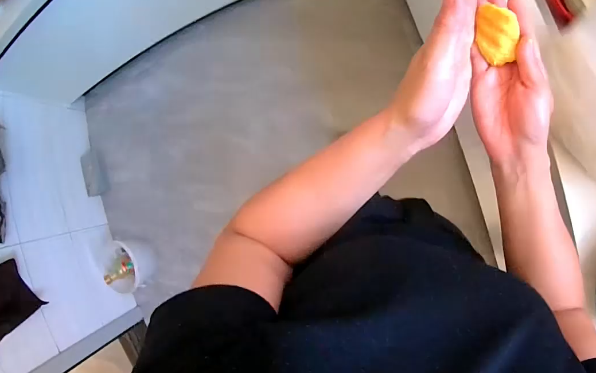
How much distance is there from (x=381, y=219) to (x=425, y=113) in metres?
0.17

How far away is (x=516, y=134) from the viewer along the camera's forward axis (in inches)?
9.84

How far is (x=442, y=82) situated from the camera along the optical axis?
20.7cm

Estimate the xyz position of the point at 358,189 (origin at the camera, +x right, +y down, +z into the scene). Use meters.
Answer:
(0.050, 0.002, 0.285)

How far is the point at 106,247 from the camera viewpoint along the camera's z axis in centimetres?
142.1

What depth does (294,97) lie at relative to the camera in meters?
1.37

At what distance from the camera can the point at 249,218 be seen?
0.33 metres

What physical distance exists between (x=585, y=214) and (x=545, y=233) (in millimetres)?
291

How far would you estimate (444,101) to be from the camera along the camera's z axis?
0.713ft

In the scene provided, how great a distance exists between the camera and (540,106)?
233 mm

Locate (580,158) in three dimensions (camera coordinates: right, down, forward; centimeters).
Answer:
(40.9, -4.6, 39.2)

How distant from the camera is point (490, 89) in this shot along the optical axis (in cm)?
26.8

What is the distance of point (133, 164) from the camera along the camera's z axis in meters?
1.55

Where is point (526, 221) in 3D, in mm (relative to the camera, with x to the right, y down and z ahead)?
(210, 32, 275)

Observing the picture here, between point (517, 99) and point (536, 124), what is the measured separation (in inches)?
1.10
